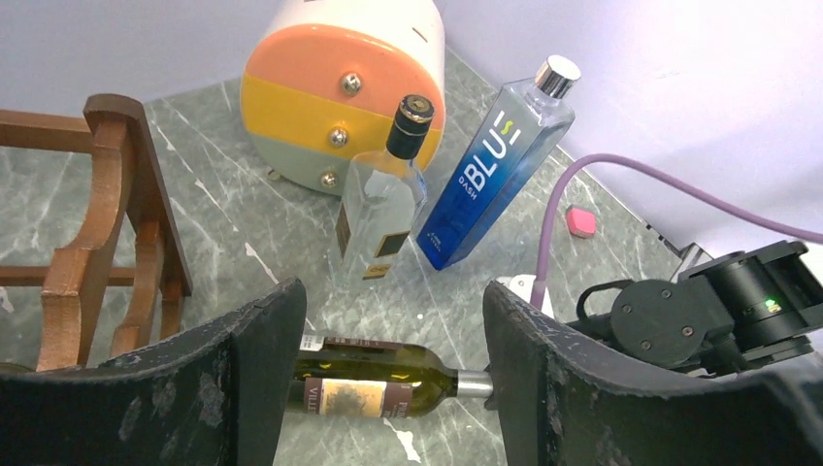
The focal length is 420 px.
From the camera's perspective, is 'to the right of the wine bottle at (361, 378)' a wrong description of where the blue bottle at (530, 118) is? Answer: no
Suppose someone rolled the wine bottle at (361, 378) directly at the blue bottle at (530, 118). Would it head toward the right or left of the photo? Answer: right
